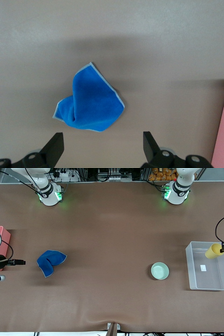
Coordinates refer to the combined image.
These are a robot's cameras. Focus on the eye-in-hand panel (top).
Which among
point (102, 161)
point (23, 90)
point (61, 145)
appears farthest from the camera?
point (102, 161)

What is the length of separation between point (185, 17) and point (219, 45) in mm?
99

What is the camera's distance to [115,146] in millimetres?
429

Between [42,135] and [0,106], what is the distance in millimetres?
165

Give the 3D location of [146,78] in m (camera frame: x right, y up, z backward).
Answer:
(0.085, 0.014, -0.341)

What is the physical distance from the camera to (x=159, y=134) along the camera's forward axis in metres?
0.390

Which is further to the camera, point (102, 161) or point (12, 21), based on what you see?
point (102, 161)

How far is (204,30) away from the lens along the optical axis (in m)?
0.286

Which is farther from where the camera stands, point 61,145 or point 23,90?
point 23,90

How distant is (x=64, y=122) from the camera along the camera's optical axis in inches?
16.52

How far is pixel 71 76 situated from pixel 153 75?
214 mm

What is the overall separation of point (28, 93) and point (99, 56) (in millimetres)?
250

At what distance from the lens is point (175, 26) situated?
292 mm

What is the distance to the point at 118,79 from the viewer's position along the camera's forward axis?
1.155 ft

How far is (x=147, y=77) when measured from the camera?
0.339 m

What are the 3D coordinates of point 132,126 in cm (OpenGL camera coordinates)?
(5.8, -12.1, -39.4)

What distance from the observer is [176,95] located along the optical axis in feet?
1.128

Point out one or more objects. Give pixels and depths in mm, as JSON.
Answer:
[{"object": "cloth", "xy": [91, 105], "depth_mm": 326}]
